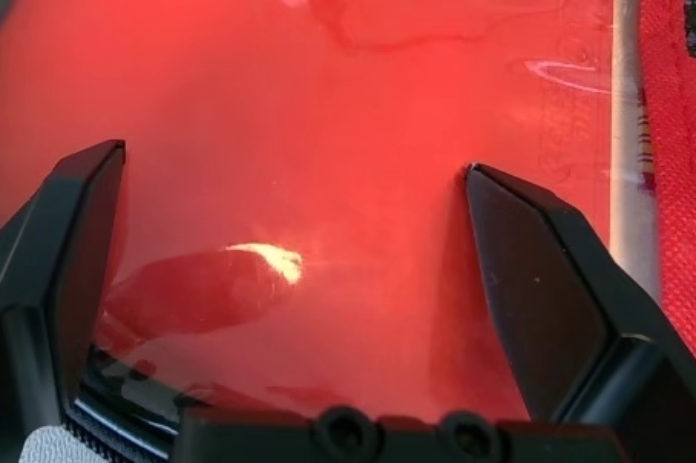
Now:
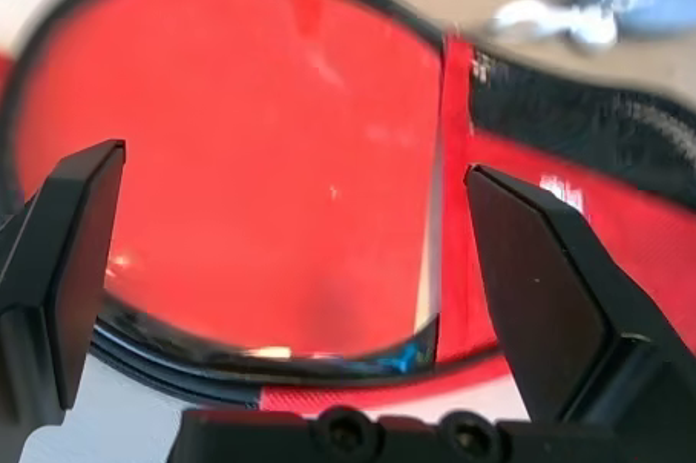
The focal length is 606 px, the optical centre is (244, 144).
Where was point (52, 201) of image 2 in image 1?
on the gripper
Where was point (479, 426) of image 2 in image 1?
on the gripper
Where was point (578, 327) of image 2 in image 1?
on the gripper
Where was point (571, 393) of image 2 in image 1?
on the gripper
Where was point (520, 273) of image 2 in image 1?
on the gripper
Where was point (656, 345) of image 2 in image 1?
on the gripper
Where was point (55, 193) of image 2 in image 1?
on the gripper
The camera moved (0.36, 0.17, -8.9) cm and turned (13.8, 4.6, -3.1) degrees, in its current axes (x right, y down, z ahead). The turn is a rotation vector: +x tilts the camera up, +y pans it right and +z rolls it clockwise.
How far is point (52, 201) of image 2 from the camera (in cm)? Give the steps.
Match in image 1: it moves with the camera, so can't triangulate
Depth by eye: about 9.6 cm
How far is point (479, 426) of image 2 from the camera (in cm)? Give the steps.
Match in image 1: it moves with the camera, so can't triangulate
Depth by eye: about 6.0 cm
